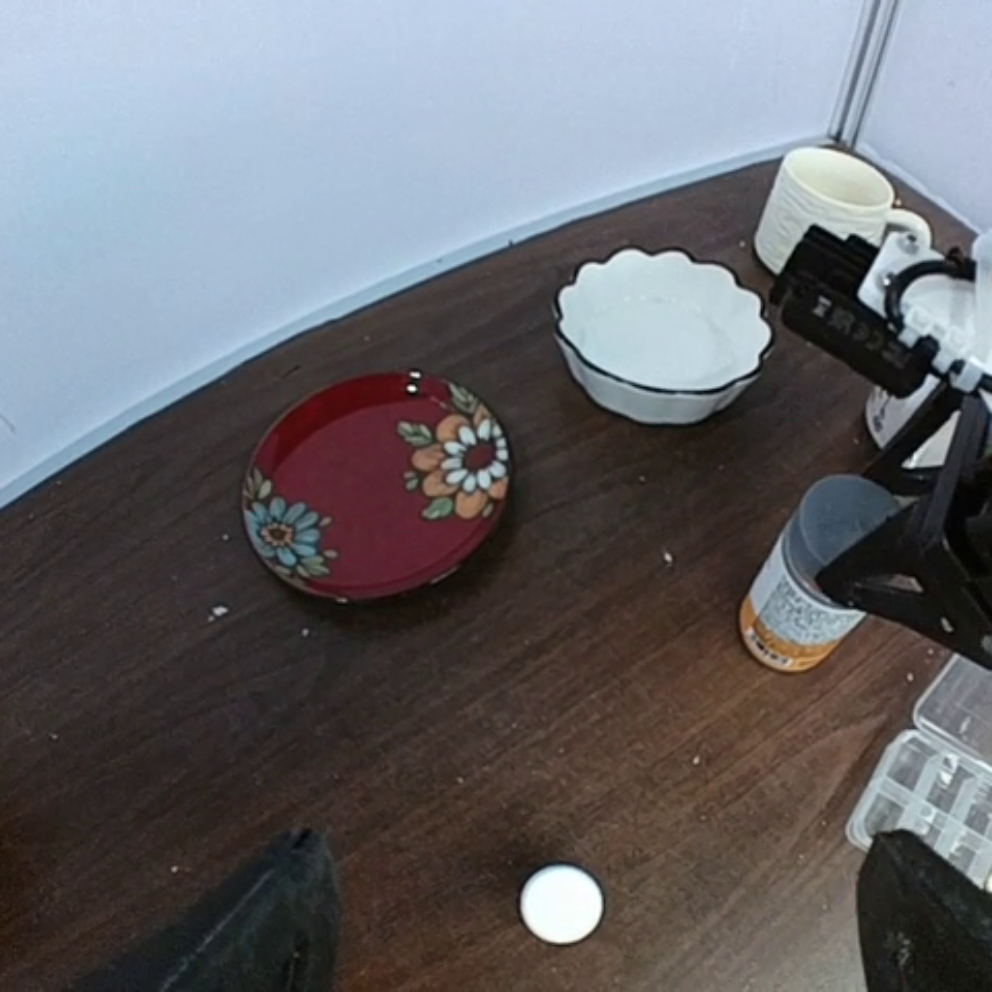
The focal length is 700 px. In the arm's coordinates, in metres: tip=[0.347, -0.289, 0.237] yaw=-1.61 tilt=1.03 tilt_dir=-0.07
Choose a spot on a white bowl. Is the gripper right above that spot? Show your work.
White bowl: at (664, 339)
Where the gripper would land: (580, 915)
Offset right in the picture ≈ 0.051 m
Offset up in the picture ≈ 0.352 m
Picture right, in the arm's axes = (cos(yaw), sin(yaw)) = (cos(-1.61), sin(-1.61)) = (-0.039, -0.999)
Picture up, in the arm's axes = (-sin(yaw), cos(yaw)) = (0.999, -0.039)
Move = offset right × picture right + offset up × picture up = 0.051 × (-0.039, -0.999) + 0.352 × (0.999, -0.039) = (0.350, -0.065) m
Goal = tip + move = (0.347, -0.289) + (0.350, -0.065) = (0.697, -0.354) m
Length of the move = √(0.350² + (-0.065)²) = 0.356 m
Lined up (within 0.02 m)? 0.356 ≥ 0.02, so no
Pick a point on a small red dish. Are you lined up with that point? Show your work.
Small red dish: at (379, 484)
Where the gripper would land: (580, 915)
Offset right in the picture ≈ -0.119 m
Offset up in the picture ≈ 0.226 m
Picture right, in the arm's axes = (cos(yaw), sin(yaw)) = (cos(-1.61), sin(-1.61)) = (-0.039, -0.999)
Picture up, in the arm's axes = (-sin(yaw), cos(yaw)) = (0.999, -0.039)
Move = offset right × picture right + offset up × picture up = -0.119 × (-0.039, -0.999) + 0.226 × (0.999, -0.039) = (0.230, 0.110) m
Goal = tip + move = (0.347, -0.289) + (0.230, 0.110) = (0.577, -0.179) m
Length of the move = √(0.230² + 0.110²) = 0.255 m
Lined up (within 0.02 m)? 0.255 ≥ 0.02, so no
